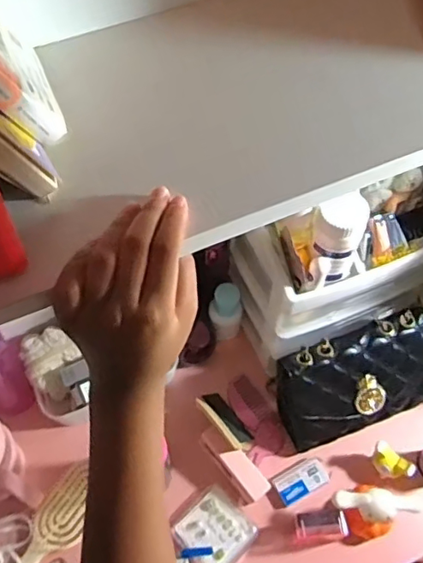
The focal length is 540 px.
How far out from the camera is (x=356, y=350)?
693 millimetres

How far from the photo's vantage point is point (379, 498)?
0.649 meters

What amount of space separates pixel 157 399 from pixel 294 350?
0.376 metres

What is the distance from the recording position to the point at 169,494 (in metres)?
0.718

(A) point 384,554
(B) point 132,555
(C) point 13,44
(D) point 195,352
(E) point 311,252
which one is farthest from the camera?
(A) point 384,554

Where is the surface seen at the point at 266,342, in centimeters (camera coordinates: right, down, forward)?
(7.5, 8.3, 74.9)

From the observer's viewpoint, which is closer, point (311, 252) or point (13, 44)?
point (13, 44)

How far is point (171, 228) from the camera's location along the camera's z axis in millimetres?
320

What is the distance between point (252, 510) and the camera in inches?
27.79

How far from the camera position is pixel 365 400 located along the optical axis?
713mm

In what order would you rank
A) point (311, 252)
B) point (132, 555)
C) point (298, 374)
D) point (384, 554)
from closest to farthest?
point (132, 555) < point (311, 252) < point (298, 374) < point (384, 554)

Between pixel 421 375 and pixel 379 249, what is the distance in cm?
20.7

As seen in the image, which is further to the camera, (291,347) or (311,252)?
(291,347)

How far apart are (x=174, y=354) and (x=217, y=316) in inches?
16.68

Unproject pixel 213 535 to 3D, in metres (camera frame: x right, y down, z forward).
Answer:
(0.002, 0.316, 0.688)

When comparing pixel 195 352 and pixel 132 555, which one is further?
pixel 195 352

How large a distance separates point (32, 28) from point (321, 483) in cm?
61.7

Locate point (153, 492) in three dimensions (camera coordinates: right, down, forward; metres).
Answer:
(-0.037, 0.135, 0.351)

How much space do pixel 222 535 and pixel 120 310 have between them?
0.489m

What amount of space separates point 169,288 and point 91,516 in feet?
0.524

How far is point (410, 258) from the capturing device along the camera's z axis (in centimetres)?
64.9

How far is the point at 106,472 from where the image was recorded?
13.81 inches

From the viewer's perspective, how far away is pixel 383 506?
25.50 inches
